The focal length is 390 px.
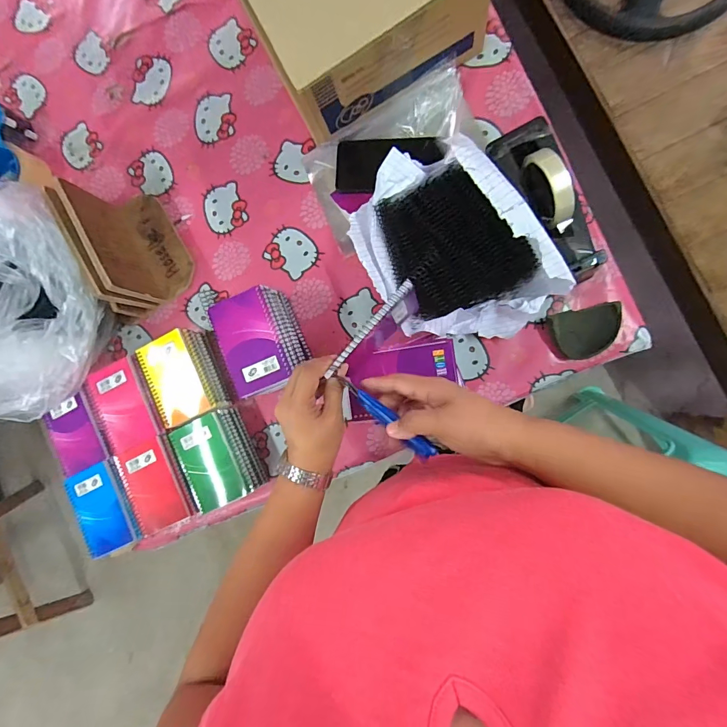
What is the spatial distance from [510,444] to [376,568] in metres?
0.16

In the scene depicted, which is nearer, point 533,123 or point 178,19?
point 533,123

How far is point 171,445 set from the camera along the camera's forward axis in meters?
0.59

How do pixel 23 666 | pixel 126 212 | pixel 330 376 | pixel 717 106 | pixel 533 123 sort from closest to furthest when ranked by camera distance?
pixel 330 376 < pixel 533 123 < pixel 126 212 < pixel 717 106 < pixel 23 666

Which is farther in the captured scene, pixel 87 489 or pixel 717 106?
pixel 717 106

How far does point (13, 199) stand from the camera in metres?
0.52

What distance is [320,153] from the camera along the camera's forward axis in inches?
23.77

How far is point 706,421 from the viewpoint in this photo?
1.00 metres

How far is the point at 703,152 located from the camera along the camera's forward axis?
0.81m

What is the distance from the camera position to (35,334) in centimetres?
56.2

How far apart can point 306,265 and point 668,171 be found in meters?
0.81

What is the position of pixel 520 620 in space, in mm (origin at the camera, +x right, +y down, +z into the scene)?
(73, 120, 181)

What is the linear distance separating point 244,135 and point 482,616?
71.1 centimetres

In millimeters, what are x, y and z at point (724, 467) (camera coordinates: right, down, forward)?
(592, 170, 638)

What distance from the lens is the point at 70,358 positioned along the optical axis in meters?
0.54

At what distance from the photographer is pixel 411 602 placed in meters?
0.20

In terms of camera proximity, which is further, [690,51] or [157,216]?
[690,51]

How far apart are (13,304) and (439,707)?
68.9cm

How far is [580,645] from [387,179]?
49.4 cm

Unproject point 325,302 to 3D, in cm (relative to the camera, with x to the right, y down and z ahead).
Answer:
(-6.0, -9.6, 61.3)

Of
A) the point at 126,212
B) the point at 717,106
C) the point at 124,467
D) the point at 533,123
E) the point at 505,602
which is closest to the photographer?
the point at 505,602

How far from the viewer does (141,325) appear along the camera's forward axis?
656mm

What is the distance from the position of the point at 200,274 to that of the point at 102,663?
67.48 inches
